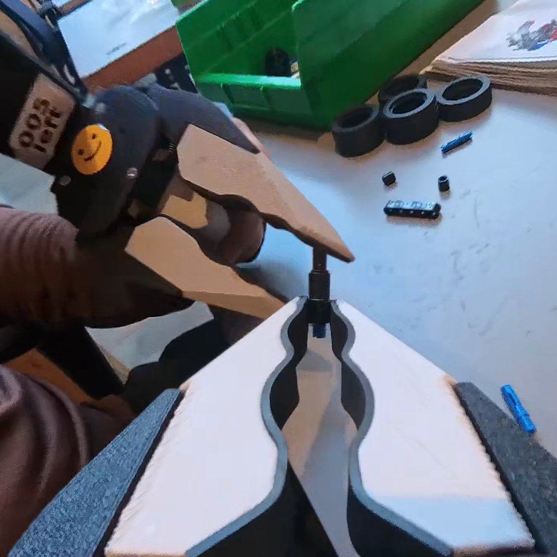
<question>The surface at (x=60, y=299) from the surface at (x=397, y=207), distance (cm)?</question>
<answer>27.6 centimetres</answer>
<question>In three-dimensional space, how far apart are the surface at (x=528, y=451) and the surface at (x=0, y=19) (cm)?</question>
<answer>498.6 centimetres</answer>
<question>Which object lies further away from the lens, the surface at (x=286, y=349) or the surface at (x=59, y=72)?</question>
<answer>The surface at (x=59, y=72)</answer>
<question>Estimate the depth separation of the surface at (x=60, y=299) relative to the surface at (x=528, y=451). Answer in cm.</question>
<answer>30.2 centimetres</answer>
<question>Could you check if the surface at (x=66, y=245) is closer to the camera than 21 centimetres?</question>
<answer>No</answer>
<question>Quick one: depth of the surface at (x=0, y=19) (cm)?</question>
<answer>408.9 centimetres</answer>
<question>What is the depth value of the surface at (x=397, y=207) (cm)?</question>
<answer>29.8 centimetres</answer>
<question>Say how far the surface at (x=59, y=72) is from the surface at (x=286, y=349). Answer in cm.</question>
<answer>336.9 centimetres</answer>
